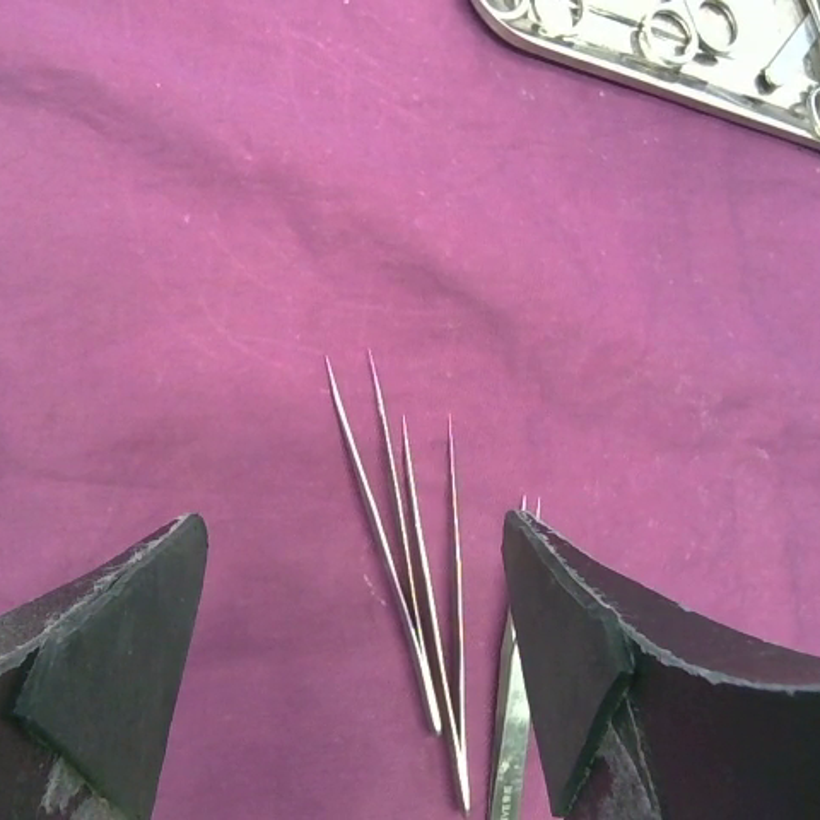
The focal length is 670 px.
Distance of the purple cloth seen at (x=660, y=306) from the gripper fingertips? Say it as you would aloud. One hundred eighty-five millimetres.
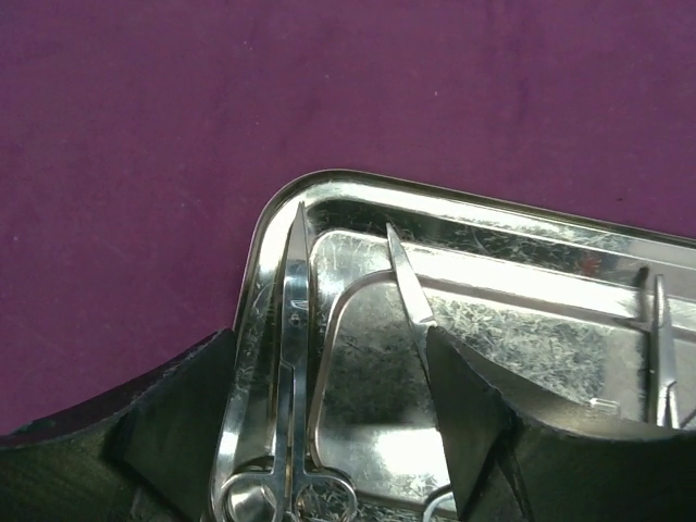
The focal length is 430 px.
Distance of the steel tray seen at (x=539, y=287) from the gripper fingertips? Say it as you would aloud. Ninety millimetres.
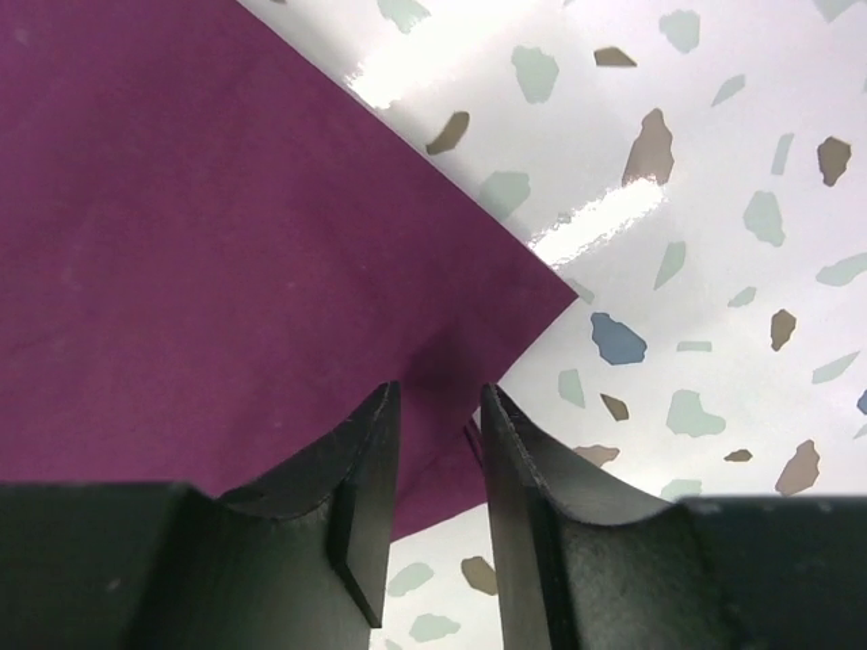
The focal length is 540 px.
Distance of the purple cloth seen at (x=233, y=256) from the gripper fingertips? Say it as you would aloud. Seventy millimetres.
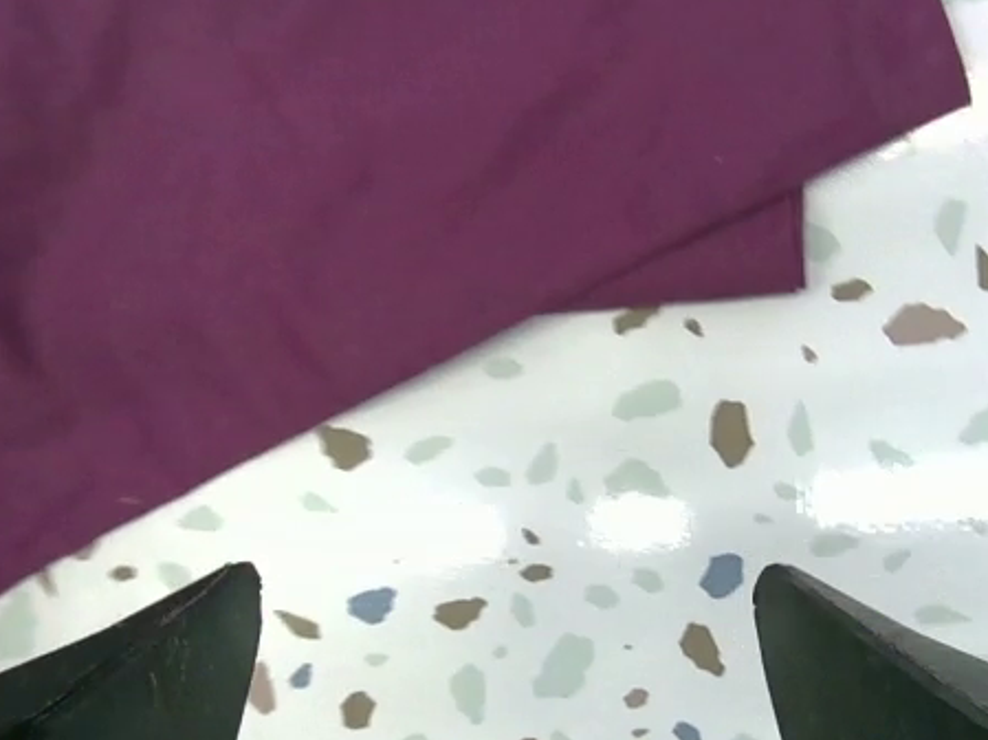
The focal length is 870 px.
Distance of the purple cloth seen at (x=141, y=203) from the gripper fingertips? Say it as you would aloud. Two hundred nineteen millimetres.
